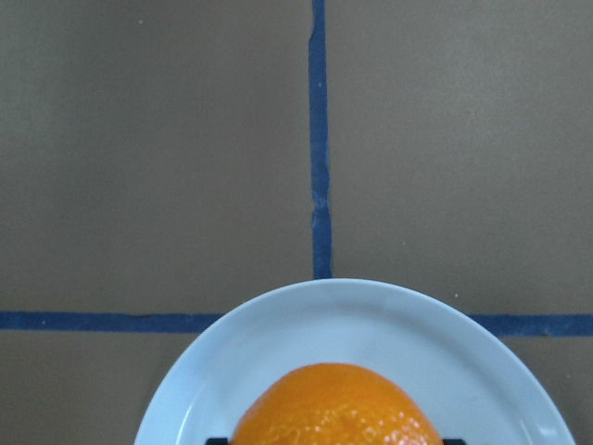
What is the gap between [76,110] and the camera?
260mm

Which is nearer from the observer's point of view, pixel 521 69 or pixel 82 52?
pixel 521 69

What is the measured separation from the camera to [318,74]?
0.241m

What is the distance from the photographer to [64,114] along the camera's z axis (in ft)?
0.854

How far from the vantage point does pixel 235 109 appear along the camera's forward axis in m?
0.244

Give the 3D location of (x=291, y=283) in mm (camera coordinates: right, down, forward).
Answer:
(-3, 31, 216)

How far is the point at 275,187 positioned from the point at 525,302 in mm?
133

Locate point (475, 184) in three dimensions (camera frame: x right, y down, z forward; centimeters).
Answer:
(8.9, -1.9, 21.4)

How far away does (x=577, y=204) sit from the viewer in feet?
0.671

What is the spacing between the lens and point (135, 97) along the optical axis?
0.255 metres

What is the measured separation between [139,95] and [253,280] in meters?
0.133

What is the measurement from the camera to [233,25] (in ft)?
0.844

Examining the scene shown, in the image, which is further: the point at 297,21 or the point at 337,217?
the point at 297,21

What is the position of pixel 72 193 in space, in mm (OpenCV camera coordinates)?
(-130, -16, 247)

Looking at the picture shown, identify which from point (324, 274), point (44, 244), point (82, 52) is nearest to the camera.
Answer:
point (324, 274)

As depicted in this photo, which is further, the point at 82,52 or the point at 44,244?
the point at 82,52

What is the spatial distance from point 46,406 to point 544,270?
0.838 feet

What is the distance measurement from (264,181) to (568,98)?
16.1 cm

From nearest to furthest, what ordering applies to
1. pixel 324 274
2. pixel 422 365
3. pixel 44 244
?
pixel 422 365 → pixel 324 274 → pixel 44 244

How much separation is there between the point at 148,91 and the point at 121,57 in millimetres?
33

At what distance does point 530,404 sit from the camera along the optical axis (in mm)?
176

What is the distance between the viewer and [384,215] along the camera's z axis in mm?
217

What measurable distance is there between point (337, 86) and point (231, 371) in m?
0.159
